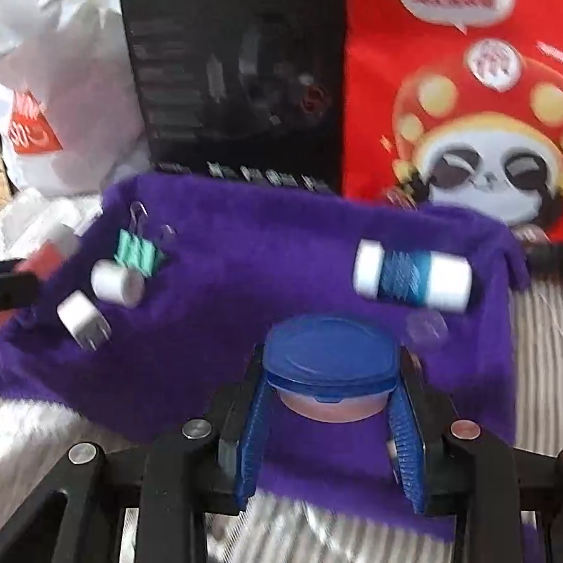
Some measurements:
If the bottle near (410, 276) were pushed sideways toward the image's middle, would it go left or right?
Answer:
Left
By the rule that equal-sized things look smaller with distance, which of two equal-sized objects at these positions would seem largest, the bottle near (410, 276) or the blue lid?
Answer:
The blue lid
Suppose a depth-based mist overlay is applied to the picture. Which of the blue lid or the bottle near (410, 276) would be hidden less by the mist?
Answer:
The blue lid
